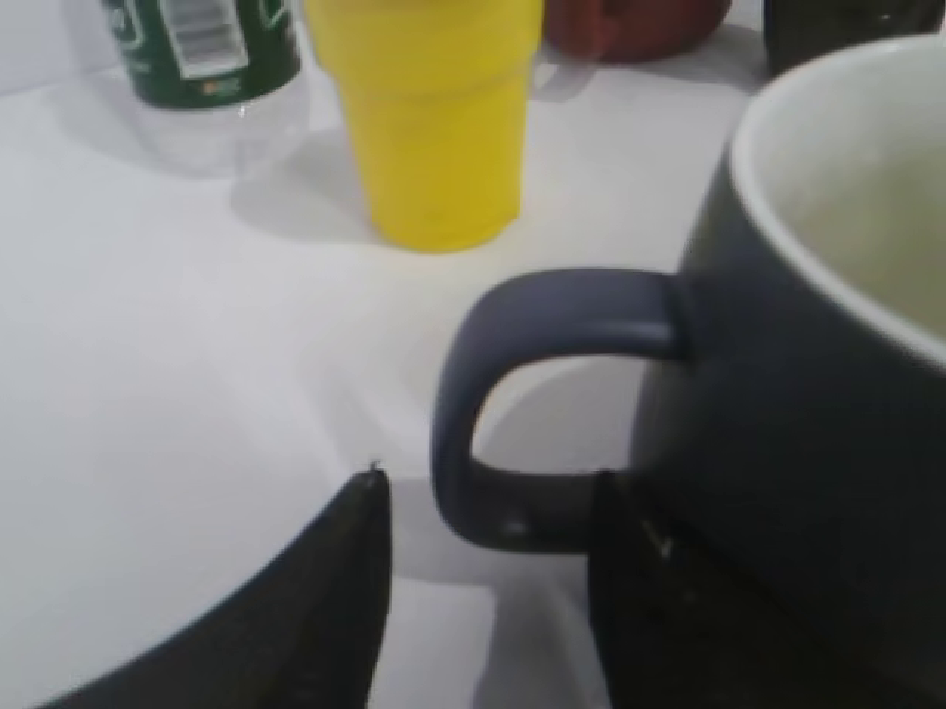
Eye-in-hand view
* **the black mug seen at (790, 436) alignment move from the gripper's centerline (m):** right by 0.03; up by 0.04
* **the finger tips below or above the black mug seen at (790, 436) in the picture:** below
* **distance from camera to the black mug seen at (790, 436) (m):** 0.08
